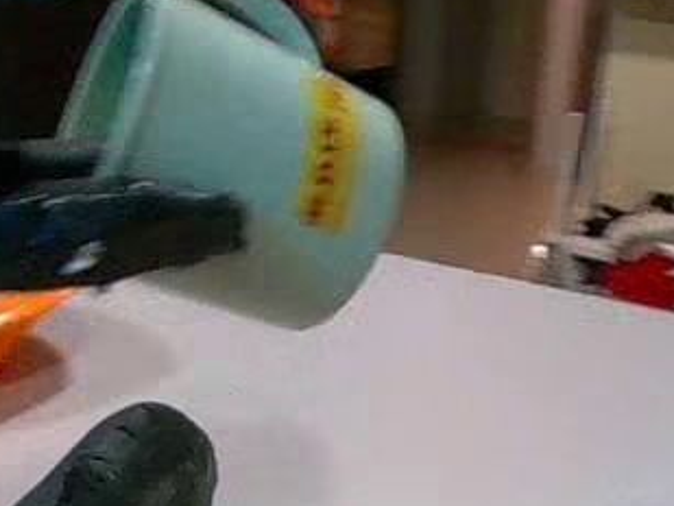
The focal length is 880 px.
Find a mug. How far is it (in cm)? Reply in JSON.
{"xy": [203, 92], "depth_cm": 23.6}
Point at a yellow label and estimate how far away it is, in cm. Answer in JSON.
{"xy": [330, 162], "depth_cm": 26.2}
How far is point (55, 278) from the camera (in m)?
0.220
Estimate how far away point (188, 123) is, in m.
0.235
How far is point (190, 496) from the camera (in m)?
0.093
